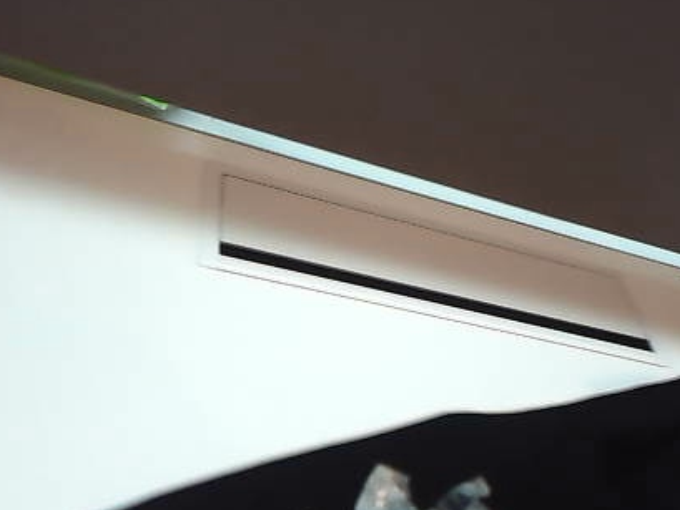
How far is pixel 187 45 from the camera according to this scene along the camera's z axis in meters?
0.565

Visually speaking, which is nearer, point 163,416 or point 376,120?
point 163,416

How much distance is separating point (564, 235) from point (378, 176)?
0.652 ft

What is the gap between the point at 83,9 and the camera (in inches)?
21.39

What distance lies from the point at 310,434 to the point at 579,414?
0.168 m

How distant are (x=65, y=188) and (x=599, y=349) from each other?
416mm

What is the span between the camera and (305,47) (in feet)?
1.866

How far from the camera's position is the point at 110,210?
502 millimetres

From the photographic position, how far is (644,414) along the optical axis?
0.479m

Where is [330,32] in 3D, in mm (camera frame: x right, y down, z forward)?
(-7, -165, 560)

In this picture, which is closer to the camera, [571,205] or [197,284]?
[197,284]

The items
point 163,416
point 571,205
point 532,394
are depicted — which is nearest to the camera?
point 163,416

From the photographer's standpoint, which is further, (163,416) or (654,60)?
(654,60)

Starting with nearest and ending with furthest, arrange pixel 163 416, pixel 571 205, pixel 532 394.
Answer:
1. pixel 163 416
2. pixel 532 394
3. pixel 571 205

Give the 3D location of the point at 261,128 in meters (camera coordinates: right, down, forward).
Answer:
(-0.063, -0.103, 0.622)

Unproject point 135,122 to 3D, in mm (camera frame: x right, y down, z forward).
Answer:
(-154, -101, 585)

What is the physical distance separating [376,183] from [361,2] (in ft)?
0.542

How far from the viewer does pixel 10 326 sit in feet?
1.335

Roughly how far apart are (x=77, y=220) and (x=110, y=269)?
4.6 centimetres

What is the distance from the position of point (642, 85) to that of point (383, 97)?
0.698 ft

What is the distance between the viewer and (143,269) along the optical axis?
473 mm

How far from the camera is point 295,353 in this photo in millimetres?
468

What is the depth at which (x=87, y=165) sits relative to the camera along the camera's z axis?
0.527 metres
